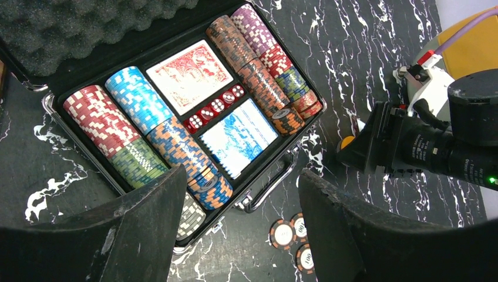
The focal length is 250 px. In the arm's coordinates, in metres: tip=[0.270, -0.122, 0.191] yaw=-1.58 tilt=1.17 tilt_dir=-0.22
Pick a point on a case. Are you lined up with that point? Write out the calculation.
Case: at (145, 46)
Spot straight below the gripper: (177, 189)
Error right in the picture ≈ -0.053 m
Error up in the picture ≈ 0.154 m
Picture right, in the arm's axes = (cos(yaw), sin(yaw)) = (cos(-1.58), sin(-1.58)) = (-0.009, -1.000)
Picture up, in the arm's axes = (-sin(yaw), cos(yaw)) = (1.000, -0.009)
Move = error right × picture right + error up × picture up = -0.053 × (-0.009, -1.000) + 0.154 × (1.000, -0.009) = (0.154, 0.052) m
New position = tip + move = (0.270, -0.122) + (0.154, 0.052) = (0.424, -0.070) m
Distance to move = √(0.154² + 0.052²) = 0.163 m
Lined up (within 0.02 m)? 0.163 ≥ 0.02, so no
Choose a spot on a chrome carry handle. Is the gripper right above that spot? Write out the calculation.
Chrome carry handle: at (248, 205)
Spot straight below the gripper: (177, 189)
Error right in the picture ≈ 0.089 m
Error up in the picture ≈ -0.017 m
Picture right, in the arm's axes = (cos(yaw), sin(yaw)) = (cos(-1.58), sin(-1.58)) = (-0.009, -1.000)
Picture up, in the arm's axes = (-sin(yaw), cos(yaw)) = (1.000, -0.009)
Move = error right × picture right + error up × picture up = 0.089 × (-0.009, -1.000) + (-0.017) × (1.000, -0.009) = (-0.018, -0.089) m
New position = tip + move = (0.270, -0.122) + (-0.018, -0.089) = (0.252, -0.211) m
Distance to move = √((-0.018)² + (-0.089)²) = 0.091 m
Lined up (within 0.02 m)? 0.091 ≥ 0.02, so no
